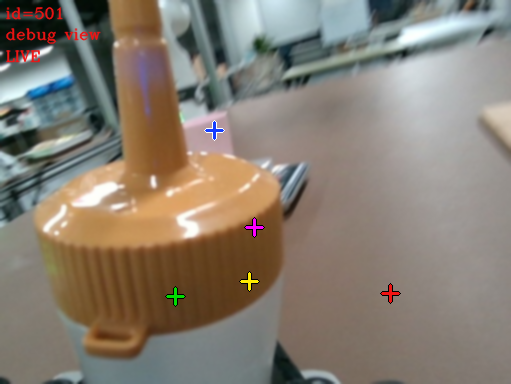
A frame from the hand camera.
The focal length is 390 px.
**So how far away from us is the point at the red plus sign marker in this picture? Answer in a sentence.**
That's 0.289 meters.

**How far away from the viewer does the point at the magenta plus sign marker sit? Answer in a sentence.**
The depth is 0.078 meters.

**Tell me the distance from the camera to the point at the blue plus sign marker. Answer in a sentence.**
The camera is 0.507 meters from the point at the blue plus sign marker.

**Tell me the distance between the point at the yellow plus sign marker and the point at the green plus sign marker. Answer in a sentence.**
It's about 0.016 meters.

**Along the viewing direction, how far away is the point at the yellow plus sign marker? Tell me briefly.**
0.080 meters, roughly.

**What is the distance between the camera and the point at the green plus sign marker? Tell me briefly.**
Looks like 0.072 meters.

